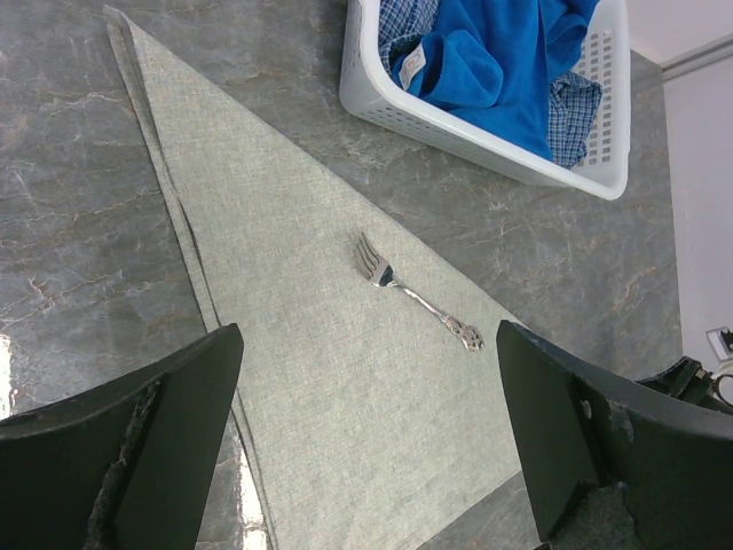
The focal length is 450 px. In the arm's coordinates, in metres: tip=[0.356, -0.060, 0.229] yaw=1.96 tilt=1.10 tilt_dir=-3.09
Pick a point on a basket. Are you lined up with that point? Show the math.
Basket: at (378, 94)
Spot straight below the gripper: (209, 332)
Error right in the image ≈ 0.084 m
Error up in the image ≈ 0.165 m
Image right, in the arm's axes = (cos(yaw), sin(yaw)) = (cos(1.96), sin(1.96)) = (-0.379, 0.925)
Image up, in the arm's axes = (-sin(yaw), cos(yaw)) = (-0.925, -0.379)
Move = error right × image right + error up × image up = 0.084 × (-0.379, 0.925) + 0.165 × (-0.925, -0.379) = (-0.184, 0.015) m
New position = tip + move = (0.356, -0.060) + (-0.184, 0.015) = (0.172, -0.045) m
Length of the move = √((-0.184)² + 0.015²) = 0.185 m
Lined up (within 0.02 m)? 0.185 ≥ 0.02, so no
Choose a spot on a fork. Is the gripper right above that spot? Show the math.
Fork: at (375, 268)
Spot straight below the gripper: (209, 332)
Error right in the image ≈ 0.144 m
Error up in the image ≈ 0.058 m
Image right, in the arm's axes = (cos(yaw), sin(yaw)) = (cos(1.96), sin(1.96)) = (-0.379, 0.925)
Image up, in the arm's axes = (-sin(yaw), cos(yaw)) = (-0.925, -0.379)
Move = error right × image right + error up × image up = 0.144 × (-0.379, 0.925) + 0.058 × (-0.925, -0.379) = (-0.108, 0.111) m
New position = tip + move = (0.356, -0.060) + (-0.108, 0.111) = (0.248, 0.051) m
Length of the move = √((-0.108)² + 0.111²) = 0.155 m
Lined up (within 0.02 m)? 0.155 ≥ 0.02, so no
